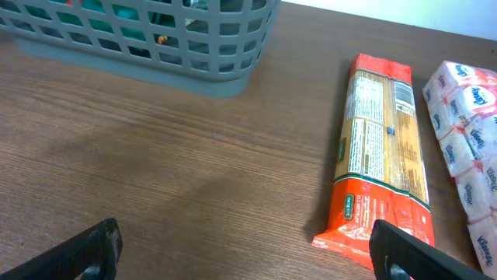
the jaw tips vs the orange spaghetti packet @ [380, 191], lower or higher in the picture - lower
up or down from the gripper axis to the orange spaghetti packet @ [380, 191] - down
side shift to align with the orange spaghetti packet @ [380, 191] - 11.4 cm to the right
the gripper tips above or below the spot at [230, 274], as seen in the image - above
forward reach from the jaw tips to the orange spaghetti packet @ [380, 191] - 10.5 cm
